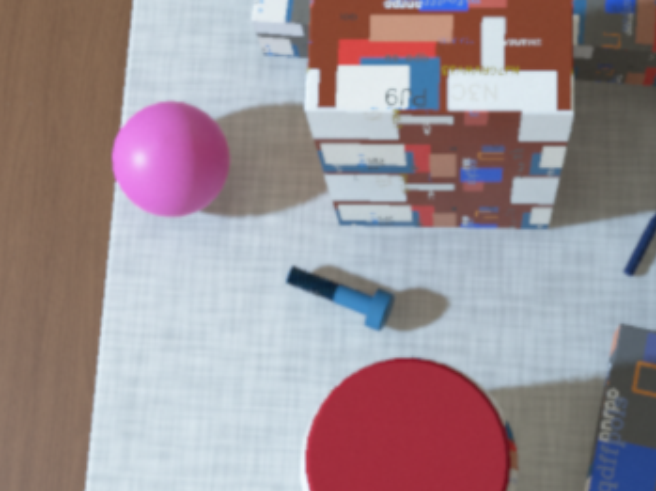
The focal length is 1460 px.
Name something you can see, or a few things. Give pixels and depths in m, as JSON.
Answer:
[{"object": "jar", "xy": [410, 469], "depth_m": 0.530}, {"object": "ball", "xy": [171, 158], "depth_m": 0.648}]

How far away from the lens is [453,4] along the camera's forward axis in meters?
0.54

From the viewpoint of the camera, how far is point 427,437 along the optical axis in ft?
1.75

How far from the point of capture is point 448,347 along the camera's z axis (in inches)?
26.35

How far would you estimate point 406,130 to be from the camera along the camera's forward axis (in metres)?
0.55

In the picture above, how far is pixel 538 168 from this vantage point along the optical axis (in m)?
0.59

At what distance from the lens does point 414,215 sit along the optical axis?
0.66 m
